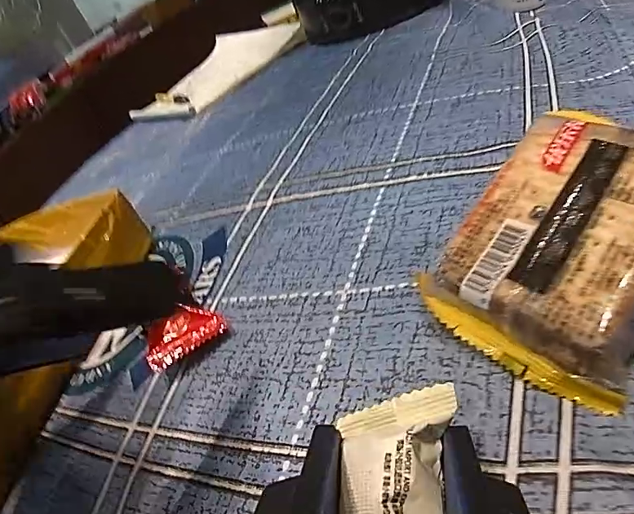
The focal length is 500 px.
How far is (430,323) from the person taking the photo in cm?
16.5

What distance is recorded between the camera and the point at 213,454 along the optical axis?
16.7cm

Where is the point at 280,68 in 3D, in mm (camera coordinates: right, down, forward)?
(-42, -194, 493)

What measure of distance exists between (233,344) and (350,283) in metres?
0.055

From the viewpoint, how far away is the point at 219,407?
182 millimetres

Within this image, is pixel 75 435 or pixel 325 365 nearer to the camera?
pixel 325 365

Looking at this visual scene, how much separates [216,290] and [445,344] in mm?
123

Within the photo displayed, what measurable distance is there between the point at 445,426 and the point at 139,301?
0.301ft

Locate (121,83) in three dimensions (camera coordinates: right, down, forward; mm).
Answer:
(-589, -520, 1357)

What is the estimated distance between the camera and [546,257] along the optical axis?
134mm

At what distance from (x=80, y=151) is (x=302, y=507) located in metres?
1.472

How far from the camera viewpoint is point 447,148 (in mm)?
243

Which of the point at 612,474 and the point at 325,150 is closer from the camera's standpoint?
the point at 612,474

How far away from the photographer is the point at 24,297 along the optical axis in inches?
4.07

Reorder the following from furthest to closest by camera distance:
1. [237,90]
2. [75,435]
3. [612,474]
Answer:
[237,90] → [75,435] → [612,474]

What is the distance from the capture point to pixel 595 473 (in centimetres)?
10.4

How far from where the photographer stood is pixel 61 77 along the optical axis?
1.349 meters

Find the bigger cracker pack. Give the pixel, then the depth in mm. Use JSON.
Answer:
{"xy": [573, 270], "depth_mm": 127}
